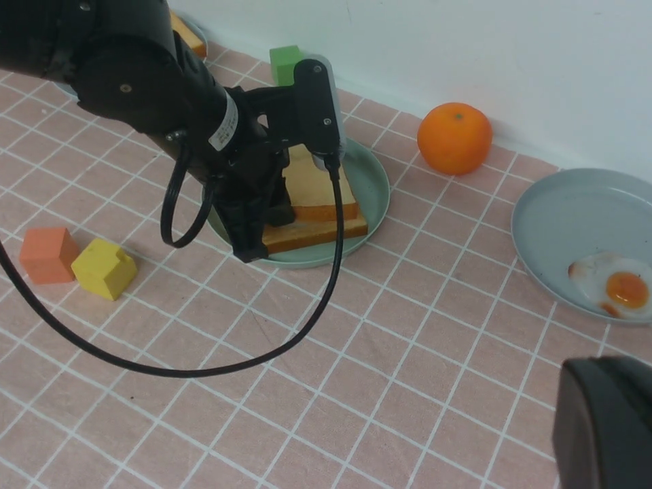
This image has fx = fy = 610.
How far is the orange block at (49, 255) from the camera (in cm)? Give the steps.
Actual size: about 5.1 cm
Endpoints: (49, 227), (49, 283)
Apparent size = 283 - 227 = 56 px
Depth = focal length * actual size / apparent size = 610 * 5.1 / 56 = 55.6 cm
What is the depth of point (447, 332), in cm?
54.3
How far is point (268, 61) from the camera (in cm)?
78.7
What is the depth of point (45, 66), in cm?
30.5
